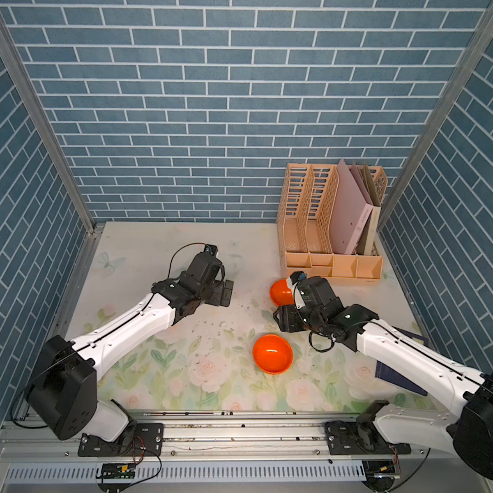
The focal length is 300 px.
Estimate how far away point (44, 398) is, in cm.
44.2
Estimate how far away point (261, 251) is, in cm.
115.0
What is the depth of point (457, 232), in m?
0.854
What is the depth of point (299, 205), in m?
1.181
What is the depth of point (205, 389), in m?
0.834
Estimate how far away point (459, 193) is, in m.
0.859
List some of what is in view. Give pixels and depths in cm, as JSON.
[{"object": "brown folder", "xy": [366, 246], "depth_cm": 98.8}, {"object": "pink folder", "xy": [353, 209], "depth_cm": 89.5}, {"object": "peach desk file organizer", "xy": [380, 178], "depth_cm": 104.5}]
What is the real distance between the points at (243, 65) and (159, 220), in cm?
66.2
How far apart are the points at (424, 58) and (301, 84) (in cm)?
32.3
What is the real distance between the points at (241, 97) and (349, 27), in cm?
31.0
